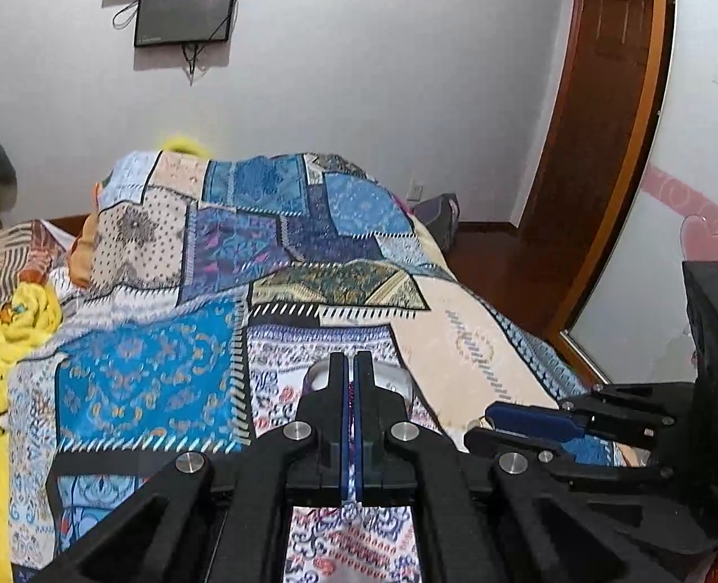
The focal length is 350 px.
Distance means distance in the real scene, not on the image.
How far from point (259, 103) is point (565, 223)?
1.780 meters

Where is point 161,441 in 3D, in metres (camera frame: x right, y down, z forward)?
(-0.158, 0.124, 0.229)

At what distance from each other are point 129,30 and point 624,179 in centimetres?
195.4

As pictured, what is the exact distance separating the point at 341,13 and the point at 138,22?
33.67 inches

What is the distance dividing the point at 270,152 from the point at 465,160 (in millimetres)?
1111

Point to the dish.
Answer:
[391, 377]

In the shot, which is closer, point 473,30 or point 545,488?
point 545,488

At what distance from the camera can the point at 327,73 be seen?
130.3cm

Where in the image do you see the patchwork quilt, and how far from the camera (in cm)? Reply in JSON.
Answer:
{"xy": [239, 261], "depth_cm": 54.8}

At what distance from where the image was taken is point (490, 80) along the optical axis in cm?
156.0

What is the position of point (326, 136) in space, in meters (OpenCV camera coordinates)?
(-0.149, -0.720, 1.497)

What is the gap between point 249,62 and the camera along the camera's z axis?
1.156 meters

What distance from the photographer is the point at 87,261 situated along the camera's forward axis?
0.542 m

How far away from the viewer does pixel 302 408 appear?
3.58 inches

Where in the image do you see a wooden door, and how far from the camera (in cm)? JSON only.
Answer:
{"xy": [594, 138], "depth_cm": 147.1}

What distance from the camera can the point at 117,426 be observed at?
0.785 ft

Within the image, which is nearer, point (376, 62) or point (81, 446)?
point (81, 446)

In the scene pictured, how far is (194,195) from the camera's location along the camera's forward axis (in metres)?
0.697

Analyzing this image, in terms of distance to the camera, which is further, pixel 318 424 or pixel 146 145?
pixel 146 145

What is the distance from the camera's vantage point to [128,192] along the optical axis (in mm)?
582
